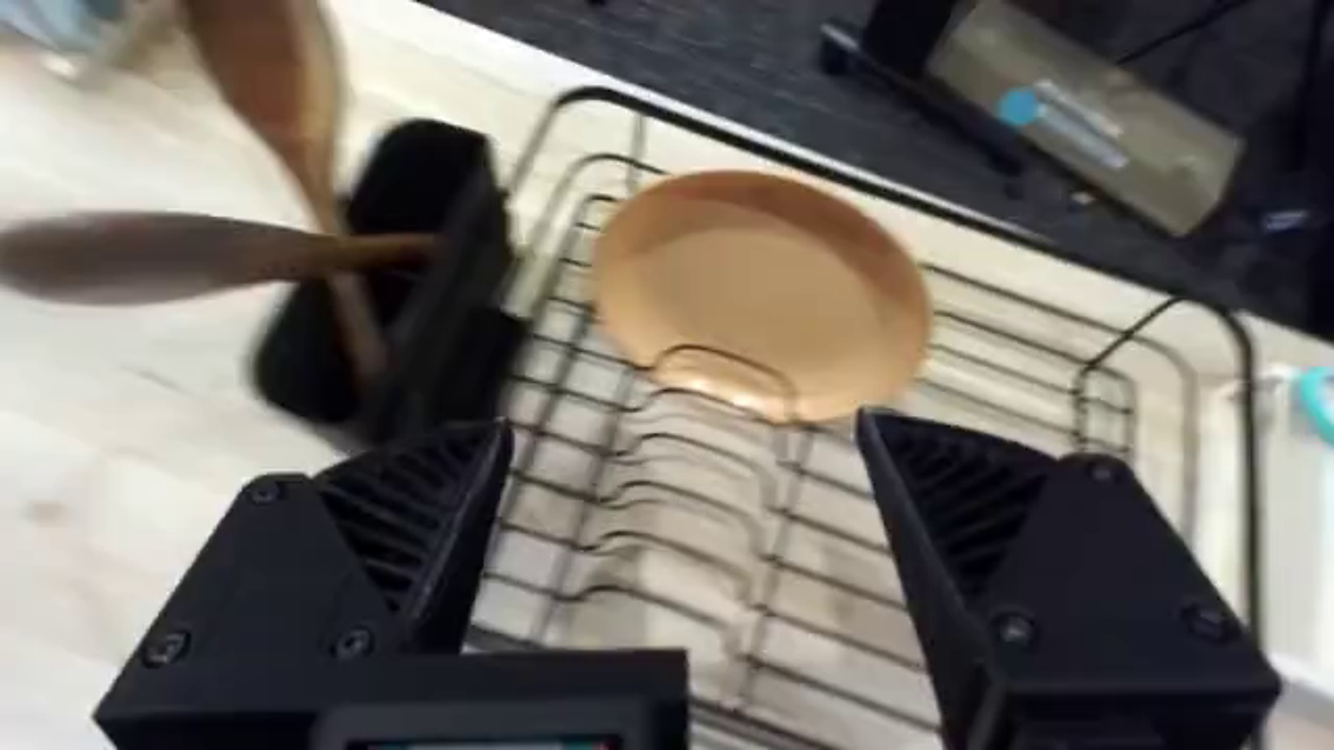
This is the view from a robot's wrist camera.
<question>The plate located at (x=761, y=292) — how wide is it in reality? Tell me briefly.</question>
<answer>Somewhere near 17.4 cm.</answer>
